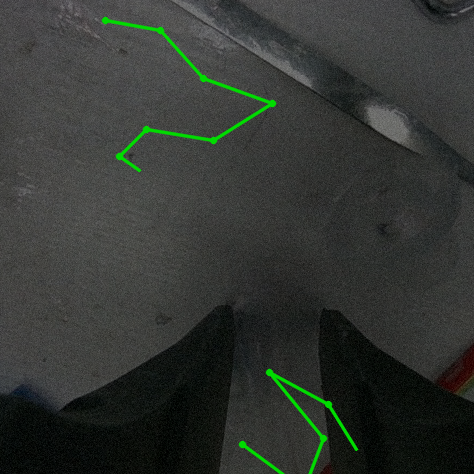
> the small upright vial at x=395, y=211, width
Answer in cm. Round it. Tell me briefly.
Maybe 4 cm.
